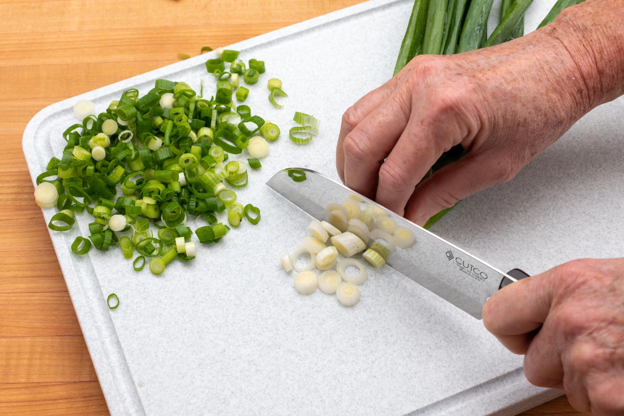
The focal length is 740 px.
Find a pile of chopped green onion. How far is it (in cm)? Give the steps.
Location: (161, 164)
Edges: (51, 229), (284, 94)
Span in the image = √((284 − 51)² + (229 − 94)²) = 269 px
True span ≈ 19.5 cm
Depth = focal length × true span / span in the image = 740 × 19.5 / 269 = 53.6 cm
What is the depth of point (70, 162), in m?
0.530
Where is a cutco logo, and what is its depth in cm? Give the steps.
Location: (466, 266)
Edges: (445, 253), (485, 279)
Span in the image = √((485 − 445)² + (279 − 253)²) = 48 px
True span ≈ 2.9 cm
Depth = focal length × true span / span in the image = 740 × 2.9 / 48 = 44.7 cm
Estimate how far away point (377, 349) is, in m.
0.482
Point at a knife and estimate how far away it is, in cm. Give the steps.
Location: (410, 261)
Edges: (277, 173), (493, 293)
Span in the image = √((493 − 277)² + (293 − 173)²) = 247 px
True span ≈ 15.9 cm
Depth = focal length × true span / span in the image = 740 × 15.9 / 247 = 47.6 cm
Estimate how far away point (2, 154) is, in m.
0.581
